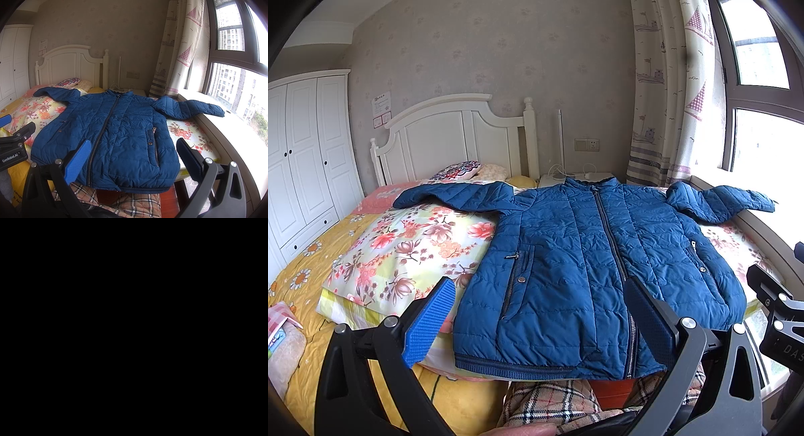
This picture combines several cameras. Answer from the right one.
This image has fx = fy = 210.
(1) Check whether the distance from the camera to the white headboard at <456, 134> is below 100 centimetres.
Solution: no
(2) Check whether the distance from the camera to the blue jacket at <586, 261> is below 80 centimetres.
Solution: yes
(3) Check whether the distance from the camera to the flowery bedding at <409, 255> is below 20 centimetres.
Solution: no
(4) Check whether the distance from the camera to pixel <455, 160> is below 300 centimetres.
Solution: yes
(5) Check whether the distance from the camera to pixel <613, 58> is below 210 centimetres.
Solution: yes
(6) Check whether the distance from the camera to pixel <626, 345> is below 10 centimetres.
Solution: no
